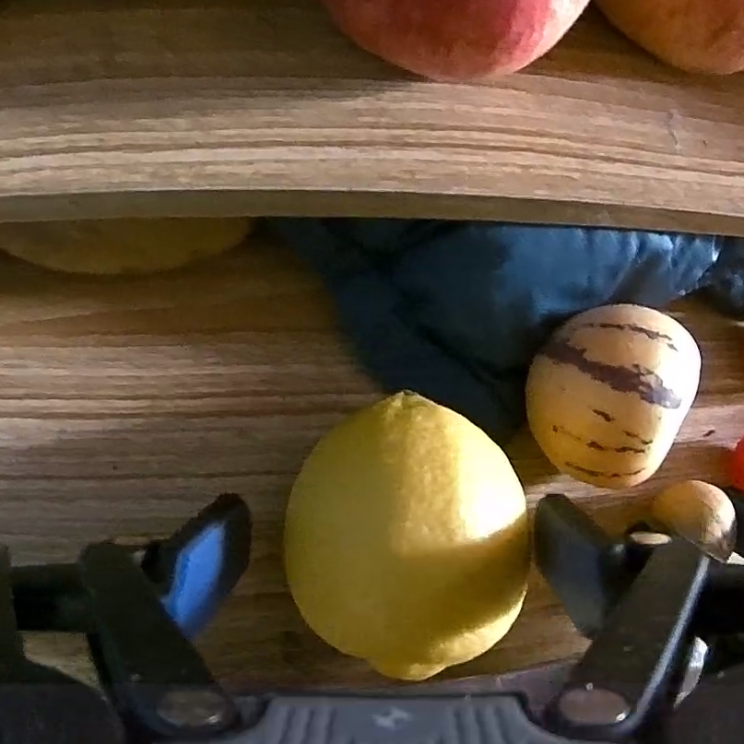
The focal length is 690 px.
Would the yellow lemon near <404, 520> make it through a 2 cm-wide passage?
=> no
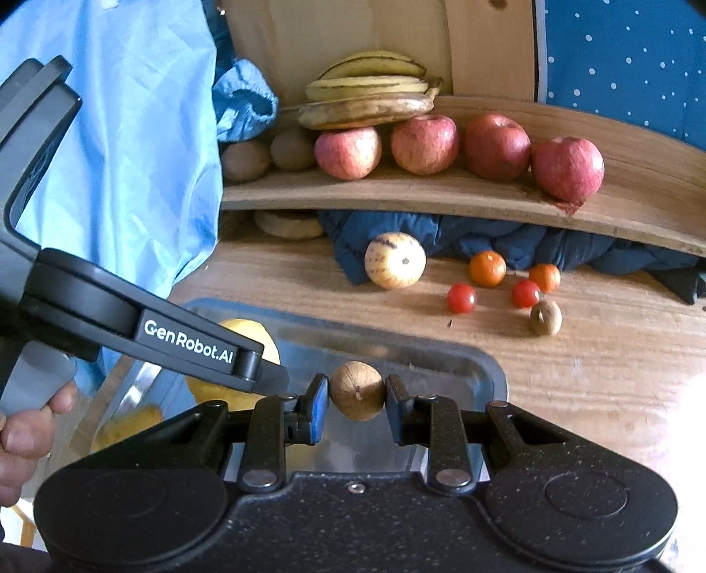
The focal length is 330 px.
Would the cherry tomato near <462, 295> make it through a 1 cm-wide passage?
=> no
